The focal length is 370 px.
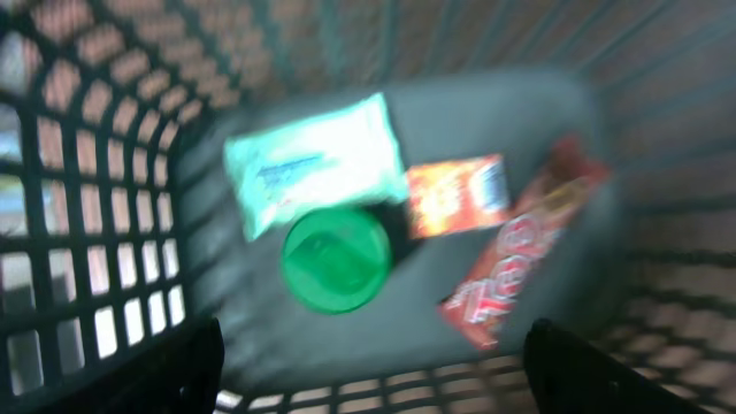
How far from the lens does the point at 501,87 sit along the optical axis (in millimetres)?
320

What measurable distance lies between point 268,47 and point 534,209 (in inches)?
9.15

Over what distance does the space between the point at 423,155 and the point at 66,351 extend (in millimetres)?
262

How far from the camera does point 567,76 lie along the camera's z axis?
0.319 meters

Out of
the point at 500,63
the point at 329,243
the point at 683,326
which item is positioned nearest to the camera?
the point at 329,243

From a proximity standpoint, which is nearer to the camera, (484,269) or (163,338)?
(163,338)

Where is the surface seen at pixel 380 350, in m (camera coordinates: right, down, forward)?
(0.008, 0.115, 0.301)

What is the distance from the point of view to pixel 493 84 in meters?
0.319

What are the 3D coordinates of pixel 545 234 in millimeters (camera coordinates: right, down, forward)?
(142, 21, 302)

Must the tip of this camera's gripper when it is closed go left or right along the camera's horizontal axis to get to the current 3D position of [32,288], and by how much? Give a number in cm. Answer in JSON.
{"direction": "left", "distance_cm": 15.3}

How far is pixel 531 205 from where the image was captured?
0.304 metres

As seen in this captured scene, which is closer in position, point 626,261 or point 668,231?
point 668,231

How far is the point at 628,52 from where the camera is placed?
0.268 meters

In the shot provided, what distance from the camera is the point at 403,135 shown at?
31.6cm

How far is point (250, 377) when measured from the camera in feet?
0.971

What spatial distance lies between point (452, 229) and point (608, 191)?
0.478 ft

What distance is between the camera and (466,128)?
1.043ft

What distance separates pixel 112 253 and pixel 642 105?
14.63 inches

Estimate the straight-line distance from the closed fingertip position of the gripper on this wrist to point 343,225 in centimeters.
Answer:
13.4

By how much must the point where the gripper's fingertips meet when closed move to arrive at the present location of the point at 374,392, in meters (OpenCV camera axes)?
(0.004, 0.099, 0.172)

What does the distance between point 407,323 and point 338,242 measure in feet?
0.387

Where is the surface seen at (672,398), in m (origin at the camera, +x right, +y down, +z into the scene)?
(0.047, 0.030, 0.058)

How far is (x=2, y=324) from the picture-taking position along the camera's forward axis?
0.507 feet

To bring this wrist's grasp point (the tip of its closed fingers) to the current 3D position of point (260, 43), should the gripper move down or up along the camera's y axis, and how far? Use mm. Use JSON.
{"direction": "up", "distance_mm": 133}

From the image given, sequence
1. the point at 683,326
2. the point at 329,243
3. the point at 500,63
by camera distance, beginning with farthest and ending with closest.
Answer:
the point at 500,63
the point at 683,326
the point at 329,243

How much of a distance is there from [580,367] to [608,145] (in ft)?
0.983
